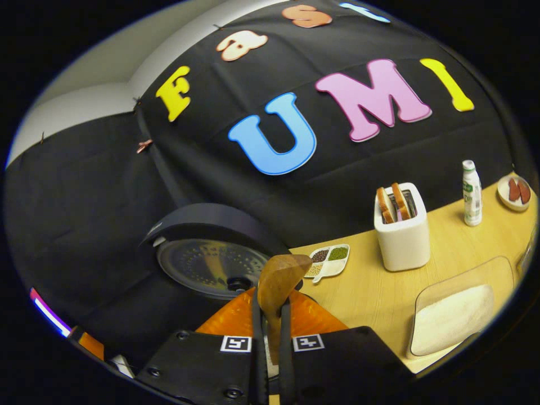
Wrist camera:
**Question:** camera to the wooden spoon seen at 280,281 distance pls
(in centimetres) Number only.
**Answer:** 9.7

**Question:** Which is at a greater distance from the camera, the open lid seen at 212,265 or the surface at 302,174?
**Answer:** surface at 302,174

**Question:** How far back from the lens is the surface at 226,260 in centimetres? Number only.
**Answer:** 23.1

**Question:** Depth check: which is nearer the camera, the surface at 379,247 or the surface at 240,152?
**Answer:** surface at 379,247

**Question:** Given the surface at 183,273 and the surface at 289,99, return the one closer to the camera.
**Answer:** surface at 183,273

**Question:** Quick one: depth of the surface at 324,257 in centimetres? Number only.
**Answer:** 58.7

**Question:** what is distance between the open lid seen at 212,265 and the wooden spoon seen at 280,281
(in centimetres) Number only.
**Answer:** 17.5

